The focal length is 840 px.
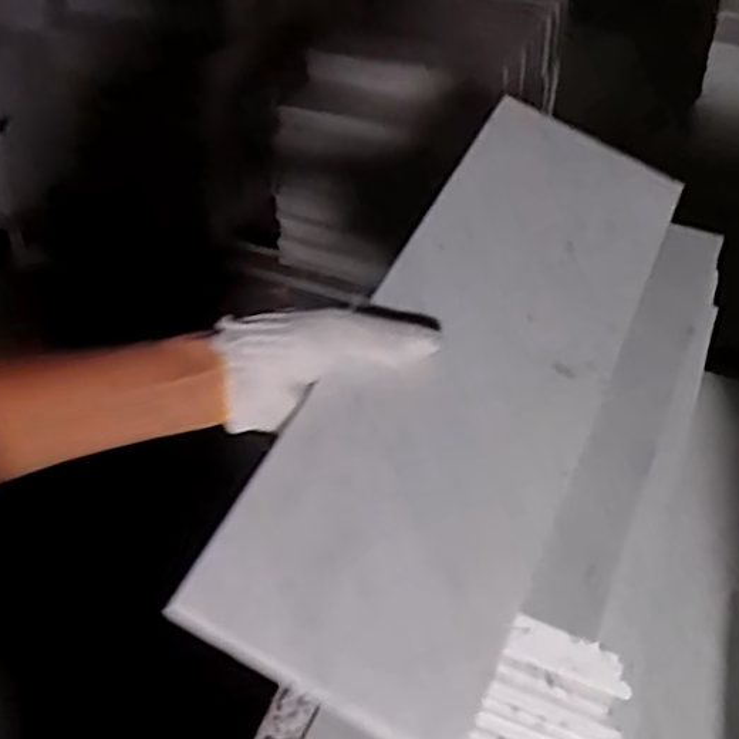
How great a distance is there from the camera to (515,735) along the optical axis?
0.547 meters

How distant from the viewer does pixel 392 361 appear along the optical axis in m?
0.484

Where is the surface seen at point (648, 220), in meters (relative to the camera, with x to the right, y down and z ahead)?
(0.197, -0.105, 0.594)

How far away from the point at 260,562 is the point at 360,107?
1.932 metres

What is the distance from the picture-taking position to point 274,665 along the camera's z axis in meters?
0.401

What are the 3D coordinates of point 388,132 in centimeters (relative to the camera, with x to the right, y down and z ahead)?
(4.7, -58.4, 208.1)

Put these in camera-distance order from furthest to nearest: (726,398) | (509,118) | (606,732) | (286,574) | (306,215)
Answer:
1. (306,215)
2. (726,398)
3. (509,118)
4. (606,732)
5. (286,574)

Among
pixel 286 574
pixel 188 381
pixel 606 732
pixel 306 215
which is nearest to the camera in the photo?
pixel 286 574

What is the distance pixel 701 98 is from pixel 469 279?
5.235 feet

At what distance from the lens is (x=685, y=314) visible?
673mm

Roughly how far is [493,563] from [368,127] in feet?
5.791

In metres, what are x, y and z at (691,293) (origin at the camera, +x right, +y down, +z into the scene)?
(0.267, -0.063, 0.697)

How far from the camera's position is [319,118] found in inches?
82.38

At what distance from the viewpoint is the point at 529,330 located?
0.534 metres

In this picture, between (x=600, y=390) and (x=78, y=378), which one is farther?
(x=600, y=390)

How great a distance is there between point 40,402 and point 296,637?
17.7 cm

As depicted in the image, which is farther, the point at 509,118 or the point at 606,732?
the point at 509,118

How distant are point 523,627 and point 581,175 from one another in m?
0.314

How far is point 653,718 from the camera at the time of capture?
61.9 cm

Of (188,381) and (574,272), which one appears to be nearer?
(188,381)

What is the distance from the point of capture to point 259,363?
0.469 meters

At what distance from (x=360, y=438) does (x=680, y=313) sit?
332 millimetres

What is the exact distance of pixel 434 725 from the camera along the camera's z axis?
39.6 centimetres
